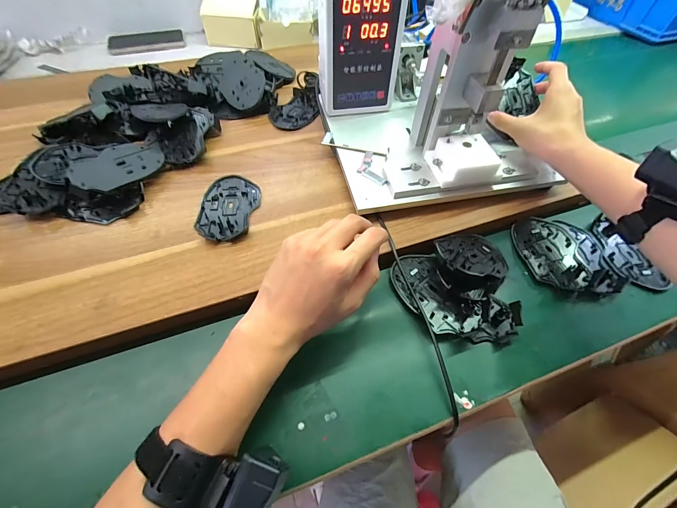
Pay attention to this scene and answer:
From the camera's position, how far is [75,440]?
0.284m

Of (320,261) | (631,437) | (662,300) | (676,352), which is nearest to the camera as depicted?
(320,261)

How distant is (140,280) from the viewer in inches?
13.14

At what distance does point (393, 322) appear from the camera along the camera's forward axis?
0.354 meters

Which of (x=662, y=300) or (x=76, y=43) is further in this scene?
(x=76, y=43)

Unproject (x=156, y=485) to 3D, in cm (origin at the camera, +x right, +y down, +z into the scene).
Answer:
(-12.3, 15.6, 20.7)

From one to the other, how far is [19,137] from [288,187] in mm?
445

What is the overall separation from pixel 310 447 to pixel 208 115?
18.85 inches

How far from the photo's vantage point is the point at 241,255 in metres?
0.359

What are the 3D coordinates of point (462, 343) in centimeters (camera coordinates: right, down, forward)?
(13.7, 10.0, 33.9)

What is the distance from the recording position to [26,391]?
0.292m

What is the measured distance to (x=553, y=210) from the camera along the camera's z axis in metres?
0.413

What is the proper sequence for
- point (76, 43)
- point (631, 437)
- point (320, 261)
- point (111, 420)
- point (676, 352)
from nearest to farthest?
point (320, 261), point (111, 420), point (676, 352), point (631, 437), point (76, 43)

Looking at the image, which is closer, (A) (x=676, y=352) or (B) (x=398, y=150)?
(B) (x=398, y=150)

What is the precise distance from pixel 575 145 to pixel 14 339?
24.09 inches

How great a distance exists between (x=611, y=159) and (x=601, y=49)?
95.3 cm

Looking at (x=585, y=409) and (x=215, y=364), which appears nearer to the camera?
(x=215, y=364)

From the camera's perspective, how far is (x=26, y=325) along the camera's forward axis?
0.300 metres

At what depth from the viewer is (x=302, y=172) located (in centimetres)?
44.8

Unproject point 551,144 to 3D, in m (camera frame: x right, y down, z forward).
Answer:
(0.250, -0.128, 0.356)

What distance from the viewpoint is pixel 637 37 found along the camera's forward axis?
2.726ft

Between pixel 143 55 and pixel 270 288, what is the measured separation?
2.635 ft

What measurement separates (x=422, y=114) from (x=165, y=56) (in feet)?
2.299
